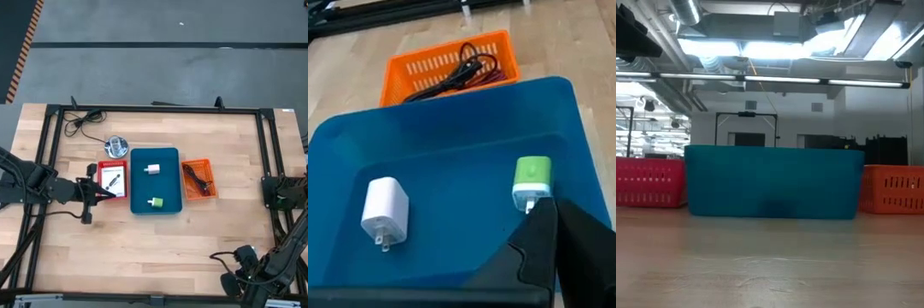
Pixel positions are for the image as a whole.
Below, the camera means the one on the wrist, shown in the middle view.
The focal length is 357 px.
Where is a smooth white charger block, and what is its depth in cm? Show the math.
Location: (385, 213)
Edge pixels: (385, 177), (385, 251)
Size in pixels = 251 - 177 = 74 px
Real size: about 6.3 cm
Depth = focal length * real size / size in pixels = 357 * 6.3 / 74 = 30.4 cm
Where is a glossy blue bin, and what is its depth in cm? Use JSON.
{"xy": [320, 158], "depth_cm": 34.0}
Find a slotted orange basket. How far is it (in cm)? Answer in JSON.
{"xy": [399, 73], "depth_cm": 45.7}
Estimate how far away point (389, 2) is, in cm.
69.6
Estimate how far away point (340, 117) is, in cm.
35.8
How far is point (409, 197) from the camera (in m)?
0.356
